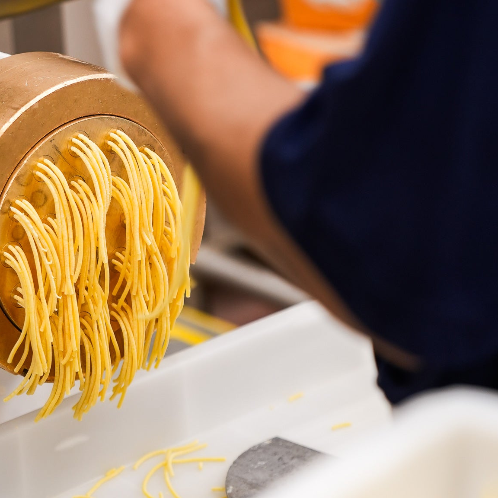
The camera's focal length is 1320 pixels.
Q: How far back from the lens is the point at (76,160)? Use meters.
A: About 0.655 meters.
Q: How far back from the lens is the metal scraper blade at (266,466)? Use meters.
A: About 0.712 meters.
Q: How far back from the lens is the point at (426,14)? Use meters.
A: About 0.420 meters.
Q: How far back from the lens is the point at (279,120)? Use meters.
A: About 0.441 meters.
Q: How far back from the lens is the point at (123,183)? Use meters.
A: About 0.663 meters.
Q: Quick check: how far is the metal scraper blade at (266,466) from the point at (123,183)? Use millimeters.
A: Around 177 millimeters, point to point.
